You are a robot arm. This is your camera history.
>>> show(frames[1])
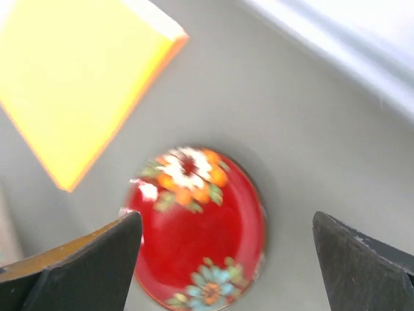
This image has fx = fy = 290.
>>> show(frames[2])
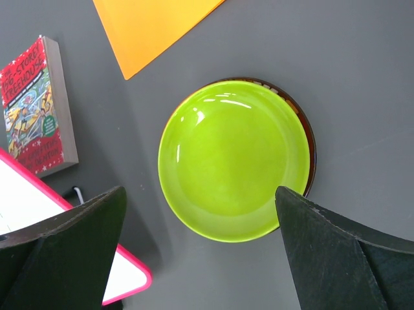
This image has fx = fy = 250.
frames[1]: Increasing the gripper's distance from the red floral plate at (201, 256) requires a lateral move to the right.
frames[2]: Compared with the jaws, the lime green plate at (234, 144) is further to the right in the image.
